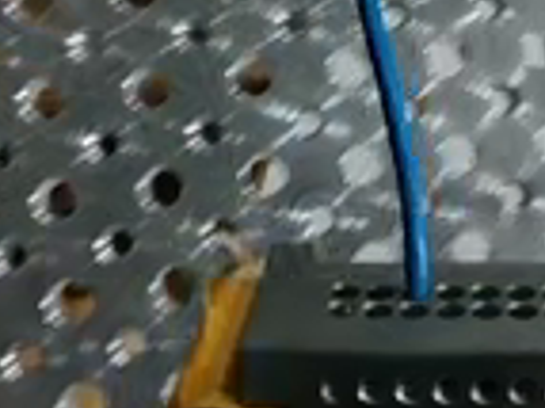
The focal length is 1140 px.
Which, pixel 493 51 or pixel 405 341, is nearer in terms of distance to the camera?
pixel 405 341

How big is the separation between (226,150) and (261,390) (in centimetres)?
12.1

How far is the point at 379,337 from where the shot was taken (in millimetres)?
112

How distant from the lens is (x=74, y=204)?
0.23m

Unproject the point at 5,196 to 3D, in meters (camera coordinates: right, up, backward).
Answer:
(-0.051, 0.002, -0.231)

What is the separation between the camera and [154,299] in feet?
0.76

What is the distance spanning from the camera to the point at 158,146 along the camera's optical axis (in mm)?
231

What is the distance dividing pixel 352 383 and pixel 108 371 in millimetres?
126

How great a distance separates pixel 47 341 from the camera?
0.23 meters

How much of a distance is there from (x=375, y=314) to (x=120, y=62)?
128 mm

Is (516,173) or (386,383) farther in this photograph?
(516,173)

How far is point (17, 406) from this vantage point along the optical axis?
230 millimetres

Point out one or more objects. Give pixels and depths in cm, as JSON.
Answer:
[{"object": "single black connector", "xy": [447, 337], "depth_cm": 11.1}]

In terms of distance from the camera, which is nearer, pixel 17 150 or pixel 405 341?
pixel 405 341

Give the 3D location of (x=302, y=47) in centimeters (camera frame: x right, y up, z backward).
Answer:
(0.6, 3.1, -23.0)

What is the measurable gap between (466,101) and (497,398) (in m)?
0.13

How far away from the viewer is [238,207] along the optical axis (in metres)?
0.23

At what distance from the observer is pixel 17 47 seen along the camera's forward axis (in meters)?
0.23
